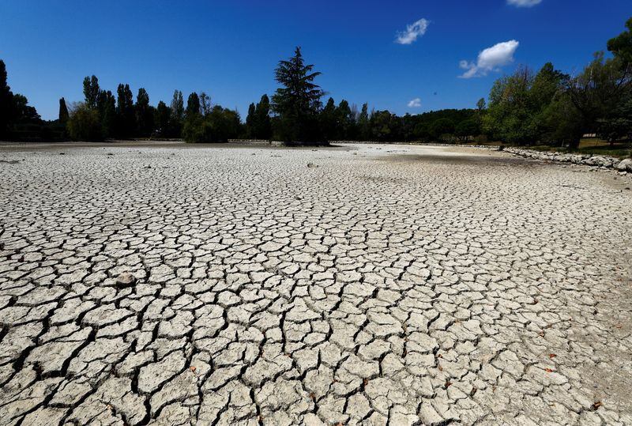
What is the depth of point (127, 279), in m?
3.153
